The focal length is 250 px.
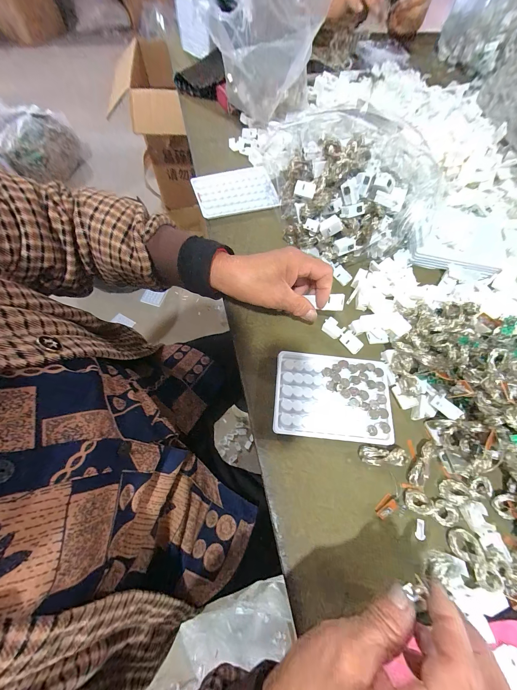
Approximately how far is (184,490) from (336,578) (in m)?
0.197

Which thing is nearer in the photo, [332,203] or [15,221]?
[15,221]

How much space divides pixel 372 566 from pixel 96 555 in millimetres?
240

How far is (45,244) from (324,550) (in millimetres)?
402

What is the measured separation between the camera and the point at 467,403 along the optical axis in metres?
0.292

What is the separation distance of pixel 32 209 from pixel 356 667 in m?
0.423

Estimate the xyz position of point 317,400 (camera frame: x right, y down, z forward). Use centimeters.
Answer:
(6.7, 6.3, 28.8)

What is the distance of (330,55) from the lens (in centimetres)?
64.5

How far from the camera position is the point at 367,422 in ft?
0.922

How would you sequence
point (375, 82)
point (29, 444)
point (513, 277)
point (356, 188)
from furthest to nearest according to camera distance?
point (375, 82) → point (513, 277) → point (356, 188) → point (29, 444)

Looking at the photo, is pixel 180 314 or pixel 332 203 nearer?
pixel 332 203

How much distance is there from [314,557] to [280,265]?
0.287 m

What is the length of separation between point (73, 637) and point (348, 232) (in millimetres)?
459

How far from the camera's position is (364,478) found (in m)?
0.268

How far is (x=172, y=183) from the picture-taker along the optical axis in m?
1.172

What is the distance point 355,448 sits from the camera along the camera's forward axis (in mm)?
277

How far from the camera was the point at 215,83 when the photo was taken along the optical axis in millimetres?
505

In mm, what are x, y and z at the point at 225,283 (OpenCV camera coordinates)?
(-36, -67, 277)

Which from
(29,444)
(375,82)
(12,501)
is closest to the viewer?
(12,501)

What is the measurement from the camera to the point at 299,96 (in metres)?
0.457

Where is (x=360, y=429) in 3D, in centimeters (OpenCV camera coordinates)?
(11.2, 9.3, 27.9)

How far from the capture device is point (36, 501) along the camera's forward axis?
0.541ft

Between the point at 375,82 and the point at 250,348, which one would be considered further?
the point at 375,82
